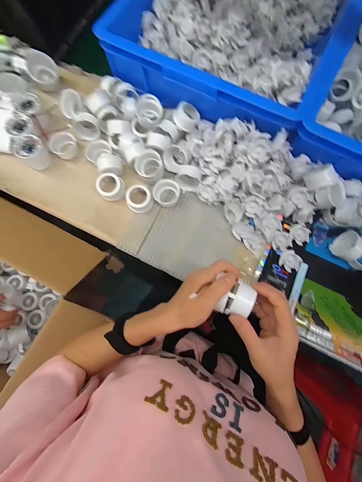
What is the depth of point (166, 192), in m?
0.415
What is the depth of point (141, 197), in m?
0.405
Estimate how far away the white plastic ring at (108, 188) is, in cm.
42.4
